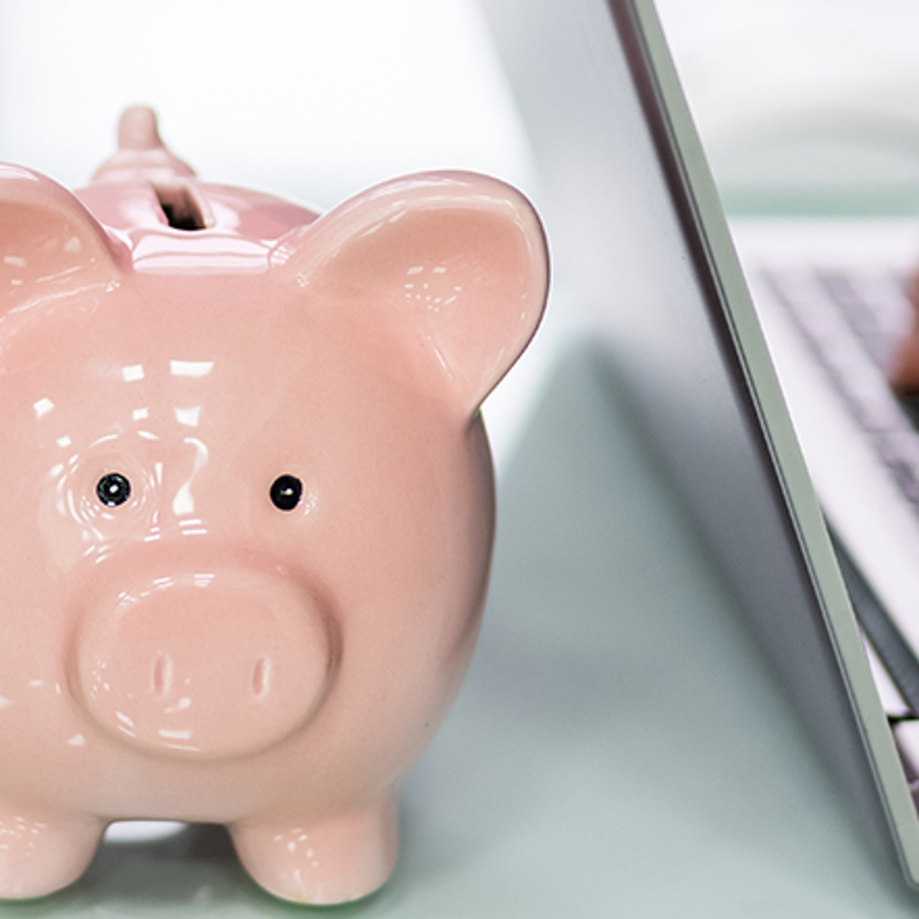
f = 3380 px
> Work out how far the piggy bank at (181, 506) is from the camera's viewpoint.
(A) 57.8 centimeters
(B) 127.0 centimeters
(C) 279.2 centimeters
(D) 26.3 centimeters
A
